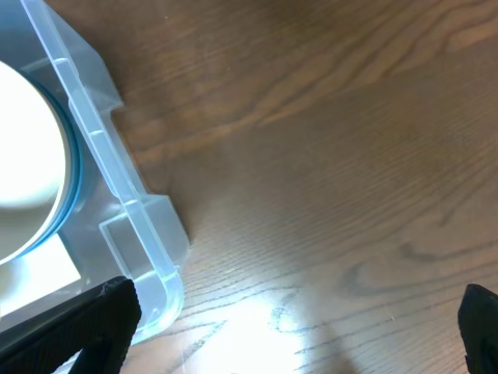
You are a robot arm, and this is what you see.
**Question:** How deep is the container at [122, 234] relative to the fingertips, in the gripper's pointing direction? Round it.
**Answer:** It's 9 inches.

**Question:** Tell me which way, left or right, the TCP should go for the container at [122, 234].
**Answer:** Left, that's it.

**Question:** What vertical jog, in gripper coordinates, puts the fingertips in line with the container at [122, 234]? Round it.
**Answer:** It's 5 inches down in the gripper's frame.

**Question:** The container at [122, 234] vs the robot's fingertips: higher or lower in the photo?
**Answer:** In the photo, the container at [122, 234] appears higher than the robot's fingertips.

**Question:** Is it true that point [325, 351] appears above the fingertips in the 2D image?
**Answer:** No.

